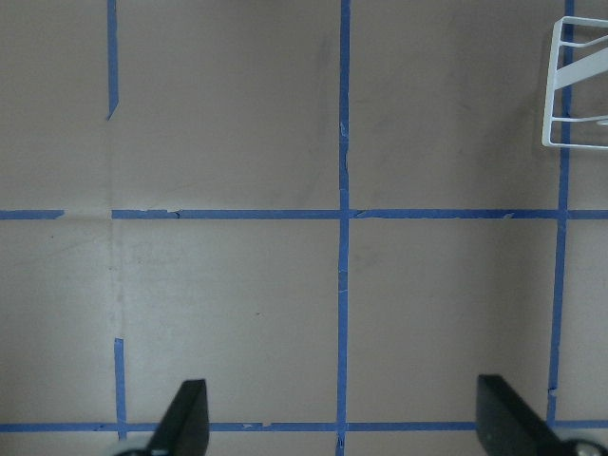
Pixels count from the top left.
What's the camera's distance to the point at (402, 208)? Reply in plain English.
I'd estimate 47.9 centimetres.
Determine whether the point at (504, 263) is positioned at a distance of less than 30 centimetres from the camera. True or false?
False
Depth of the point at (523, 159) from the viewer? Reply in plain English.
The depth is 47.7 centimetres.
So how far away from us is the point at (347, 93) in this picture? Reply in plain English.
It's about 46.8 centimetres away.
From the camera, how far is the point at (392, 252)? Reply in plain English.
That's 48.3 centimetres.
